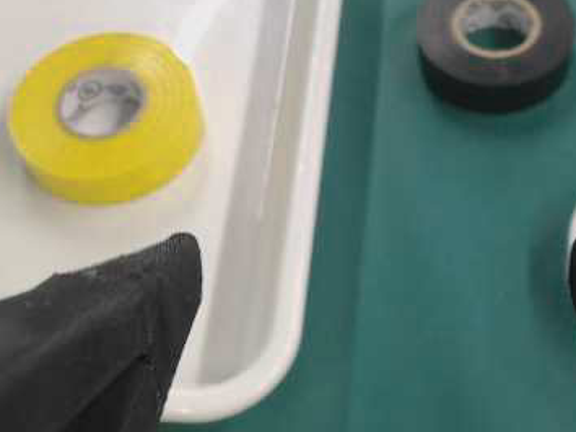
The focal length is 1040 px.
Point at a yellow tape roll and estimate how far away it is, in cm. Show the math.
Pixel: (106, 116)
Endpoints: (20, 153), (192, 84)
Span in the image = sqrt((192 - 20)^2 + (153 - 84)^2) = 185 px
Physical span: about 7.2 cm
Depth = focal length * physical span / span in the image = 1040 * 7.2 / 185 = 40.5 cm
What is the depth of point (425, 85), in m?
0.444
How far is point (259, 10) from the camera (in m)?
0.471
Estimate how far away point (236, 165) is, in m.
0.424
